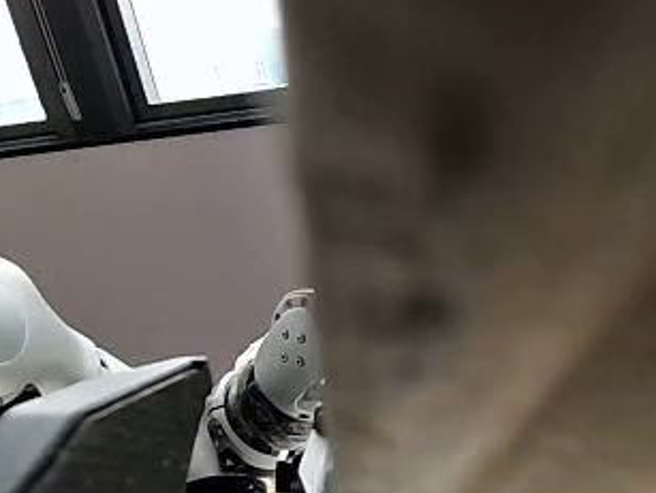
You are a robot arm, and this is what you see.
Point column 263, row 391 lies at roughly 40 centimetres from the camera.
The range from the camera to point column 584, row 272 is 7 centimetres.
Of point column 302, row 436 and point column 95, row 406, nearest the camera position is point column 95, row 406.
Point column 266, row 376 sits 40 centimetres from the camera.
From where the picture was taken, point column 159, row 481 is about 9 centimetres away.
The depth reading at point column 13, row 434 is 8 centimetres.
